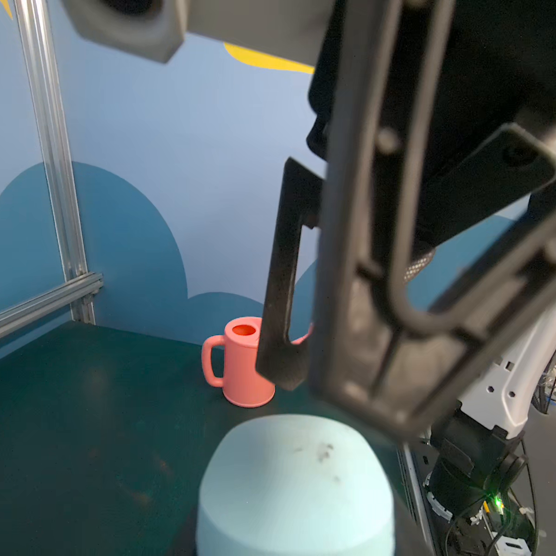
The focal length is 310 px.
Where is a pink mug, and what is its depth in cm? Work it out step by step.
Pixel: (241, 360)
Endpoints: (228, 323), (244, 407)
Size in pixels = sqrt((244 - 228)^2 + (407 - 323)^2) = 86 px
Real size: about 13.0 cm
Distance = focal length * real size / size in pixels = 310 * 13.0 / 86 = 46.9 cm
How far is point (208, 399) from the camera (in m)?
0.52
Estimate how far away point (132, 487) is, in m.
0.38
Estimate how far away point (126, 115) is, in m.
0.55
